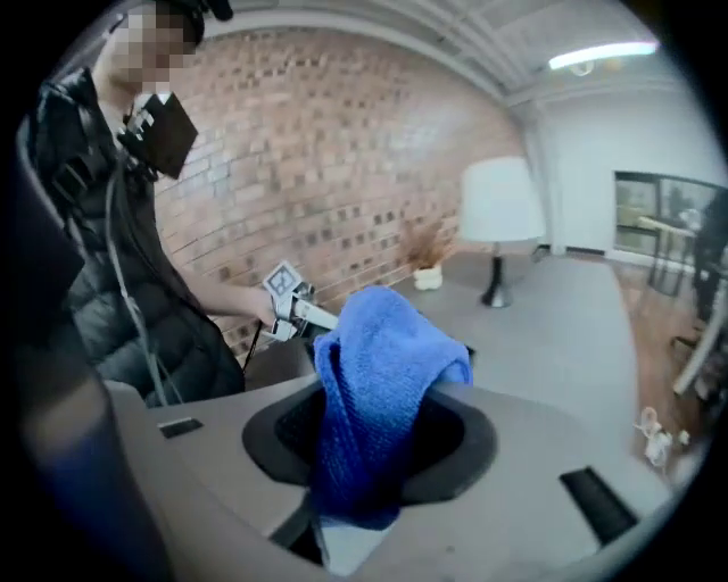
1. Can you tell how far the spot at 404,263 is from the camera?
915 mm
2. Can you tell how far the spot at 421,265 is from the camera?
598 mm
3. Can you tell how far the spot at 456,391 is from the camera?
70 mm
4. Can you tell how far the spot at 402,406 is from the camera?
71 mm
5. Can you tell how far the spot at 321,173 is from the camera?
631 mm
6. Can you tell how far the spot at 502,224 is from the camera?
284 mm
